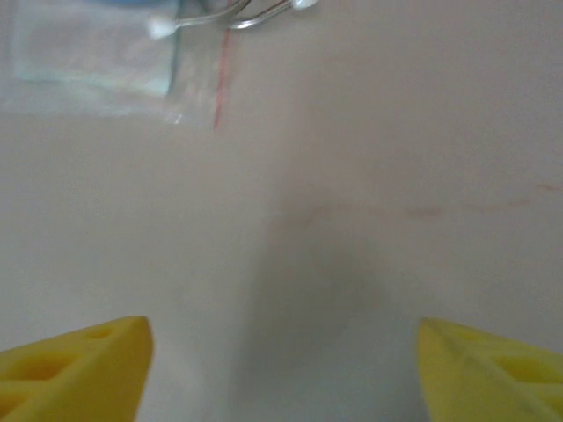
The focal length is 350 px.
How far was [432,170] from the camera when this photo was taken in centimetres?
17.5

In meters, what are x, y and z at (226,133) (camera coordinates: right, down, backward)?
(-0.028, -0.041, -0.182)

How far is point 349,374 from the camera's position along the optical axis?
0.582ft

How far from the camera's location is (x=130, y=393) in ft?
0.276

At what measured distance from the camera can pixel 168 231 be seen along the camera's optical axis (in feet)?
0.604

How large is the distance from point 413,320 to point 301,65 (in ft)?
0.471

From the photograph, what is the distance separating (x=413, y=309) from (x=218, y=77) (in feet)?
0.516

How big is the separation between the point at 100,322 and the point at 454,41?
0.238m

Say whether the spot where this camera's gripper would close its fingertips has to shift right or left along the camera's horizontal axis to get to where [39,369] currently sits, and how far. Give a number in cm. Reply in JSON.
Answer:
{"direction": "left", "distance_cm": 5.2}

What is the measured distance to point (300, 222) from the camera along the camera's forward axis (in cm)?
17.9

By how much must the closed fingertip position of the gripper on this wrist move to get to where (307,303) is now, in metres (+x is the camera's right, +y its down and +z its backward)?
(0.013, 0.014, -0.085)

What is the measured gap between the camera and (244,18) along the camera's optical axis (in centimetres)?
18.0

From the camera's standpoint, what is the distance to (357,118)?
178 millimetres

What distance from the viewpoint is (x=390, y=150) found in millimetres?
176

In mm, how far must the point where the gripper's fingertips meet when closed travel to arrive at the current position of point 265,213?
93

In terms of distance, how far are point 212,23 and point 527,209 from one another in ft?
0.618

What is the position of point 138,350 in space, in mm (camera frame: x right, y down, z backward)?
(-36, 35, -87)

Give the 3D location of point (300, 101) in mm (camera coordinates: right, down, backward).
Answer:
(11, -57, -180)

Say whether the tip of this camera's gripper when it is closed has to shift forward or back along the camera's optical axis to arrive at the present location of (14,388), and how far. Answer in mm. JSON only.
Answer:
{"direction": "back", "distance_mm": 34}

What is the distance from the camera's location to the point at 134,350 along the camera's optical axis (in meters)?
0.085

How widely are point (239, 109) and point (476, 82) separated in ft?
0.399

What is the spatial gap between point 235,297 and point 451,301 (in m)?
0.111
